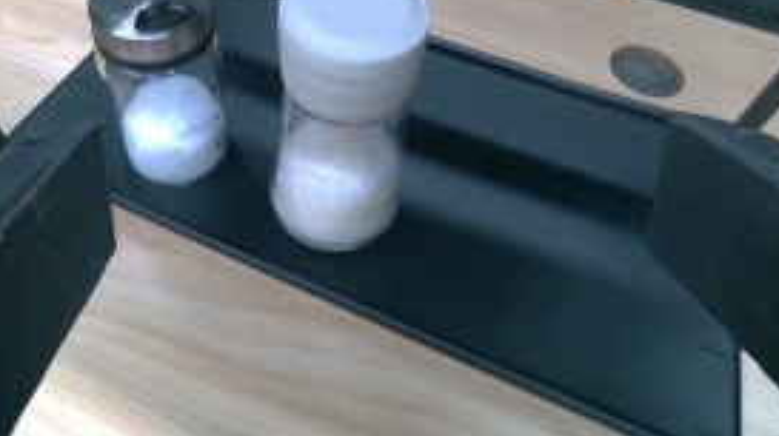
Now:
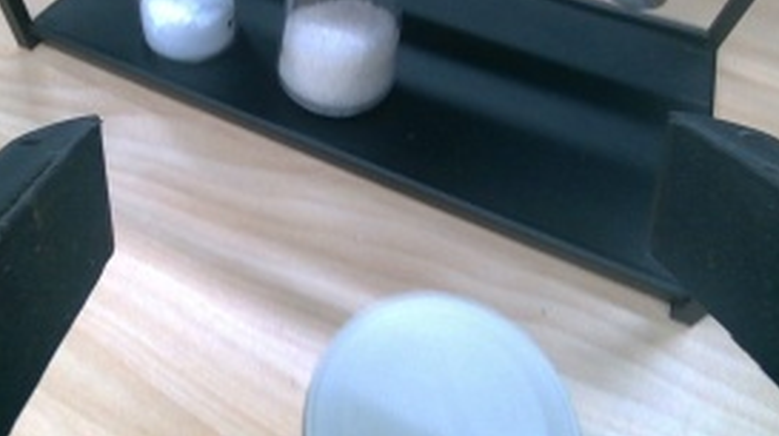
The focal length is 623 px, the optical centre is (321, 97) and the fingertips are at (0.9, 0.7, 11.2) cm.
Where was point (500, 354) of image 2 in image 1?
out of view
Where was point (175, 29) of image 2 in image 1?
[160, 155]
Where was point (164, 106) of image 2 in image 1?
[150, 234]
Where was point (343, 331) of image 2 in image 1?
out of view
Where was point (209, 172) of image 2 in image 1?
[200, 317]
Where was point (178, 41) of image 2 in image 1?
[163, 166]
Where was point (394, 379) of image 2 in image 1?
out of view
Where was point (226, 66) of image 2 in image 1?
[217, 188]
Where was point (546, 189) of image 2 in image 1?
[567, 336]
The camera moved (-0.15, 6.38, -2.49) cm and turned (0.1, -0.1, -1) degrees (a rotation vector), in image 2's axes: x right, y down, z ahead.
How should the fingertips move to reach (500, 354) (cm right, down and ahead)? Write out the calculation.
Match in image 1: out of view, so can't triangulate
Depth ≈ 12.5 cm
Right of the camera = (x - centre x) · depth / focal length = (500 - 321) · 12.5 / 623 = 3.6 cm
Down from the camera = (y - centre y) · depth / focal length = (354 - 97) · 12.5 / 623 = 5.2 cm
From the fingertips = (right, down, depth) - fingertips = (3.6, 5.2, 12.5) - (0.9, 0.7, 11.2) = (2.7, 4.5, 1.3) cm
Between the fingers? no
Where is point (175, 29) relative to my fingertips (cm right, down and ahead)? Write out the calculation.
Match in image 1: (160, 155)
Lens distortion: small
Corrected for the turn = (160, 155) rotated by (-0.1, 0.1, 1) degrees = (160, 153)
Parallax in y = 153 - 29 = 124 px
Pixels from centre = 153 - 97 = 56 px
Depth = (focal length · move down - pixels from centre · move ahead) / parallax = (623 · 6.38 - 56 · (-2.49)) / 124 = (3974.74 - (-139.44)) / 124 = 4114.18 / 124 = 33.2 cm
Right of the camera = (x - centre x) · depth / focal length = (175 - 321) · 33.2 / 623 = -7.8 cm
Down from the camera = (y - centre y) · depth / focal length = (29 - 97) · 33.2 / 623 = -3.6 cm
From the fingertips = (right, down, depth) - fingertips = (-7.8, -3.6, 33.2) - (0.9, 0.7, 11.2) = (-8.7, -4.3, 22.0) cm
Between the fingers? no
